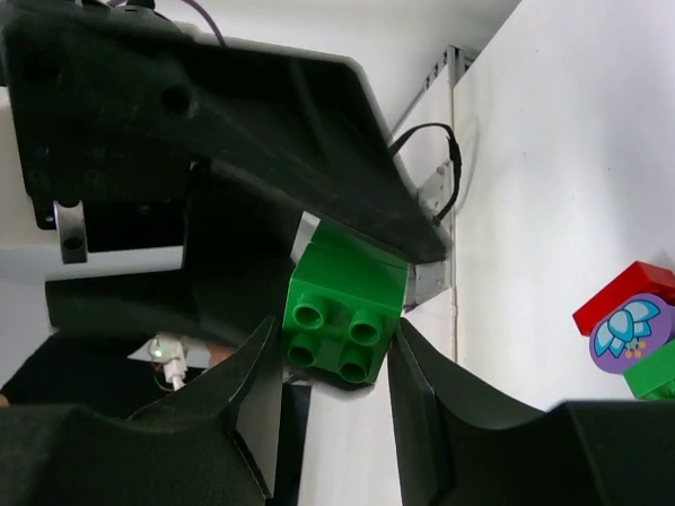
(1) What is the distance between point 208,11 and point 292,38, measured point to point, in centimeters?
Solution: 15 cm.
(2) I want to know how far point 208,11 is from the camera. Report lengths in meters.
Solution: 0.77 m.
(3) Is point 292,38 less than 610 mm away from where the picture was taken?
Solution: No.
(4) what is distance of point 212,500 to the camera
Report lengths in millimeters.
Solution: 61 mm.
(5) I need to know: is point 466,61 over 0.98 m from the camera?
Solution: No.
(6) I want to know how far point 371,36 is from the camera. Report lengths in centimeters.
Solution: 77 cm.
